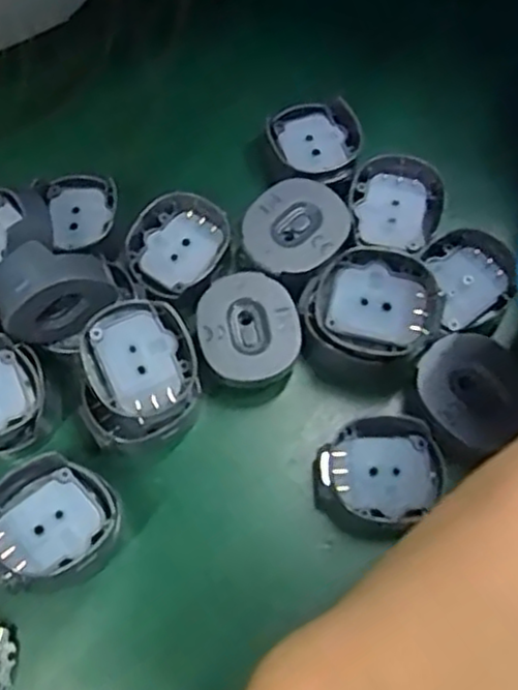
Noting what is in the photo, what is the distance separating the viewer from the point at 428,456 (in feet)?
0.56

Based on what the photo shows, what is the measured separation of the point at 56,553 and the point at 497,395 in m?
0.10

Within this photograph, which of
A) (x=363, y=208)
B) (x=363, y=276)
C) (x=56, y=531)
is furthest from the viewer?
(x=363, y=208)

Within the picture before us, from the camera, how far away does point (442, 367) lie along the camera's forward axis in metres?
0.17

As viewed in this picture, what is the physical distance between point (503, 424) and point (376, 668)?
0.10 meters

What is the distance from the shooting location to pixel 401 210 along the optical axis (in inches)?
7.69

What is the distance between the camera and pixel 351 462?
17.0 cm

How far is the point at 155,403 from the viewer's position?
0.17 m

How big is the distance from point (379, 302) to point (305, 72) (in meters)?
0.09

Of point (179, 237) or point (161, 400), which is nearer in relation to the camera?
point (161, 400)

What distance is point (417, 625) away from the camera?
0.254ft

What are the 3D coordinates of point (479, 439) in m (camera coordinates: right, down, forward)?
(0.049, 0.021, 0.167)

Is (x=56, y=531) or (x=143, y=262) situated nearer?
(x=56, y=531)

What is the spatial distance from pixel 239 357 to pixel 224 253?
2.9cm

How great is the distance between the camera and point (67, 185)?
19.6 centimetres

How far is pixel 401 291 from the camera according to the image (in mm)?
173

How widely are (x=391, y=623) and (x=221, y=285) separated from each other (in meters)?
0.11

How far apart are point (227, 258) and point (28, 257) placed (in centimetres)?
4.9

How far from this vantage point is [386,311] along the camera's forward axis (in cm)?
17.3

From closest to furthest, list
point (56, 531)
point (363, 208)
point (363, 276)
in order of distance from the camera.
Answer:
point (56, 531), point (363, 276), point (363, 208)

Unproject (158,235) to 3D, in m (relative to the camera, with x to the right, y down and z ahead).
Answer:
(-0.027, -0.030, 0.191)

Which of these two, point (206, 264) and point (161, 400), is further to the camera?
point (206, 264)

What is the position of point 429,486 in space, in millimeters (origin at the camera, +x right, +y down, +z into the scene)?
(39, 32, 169)
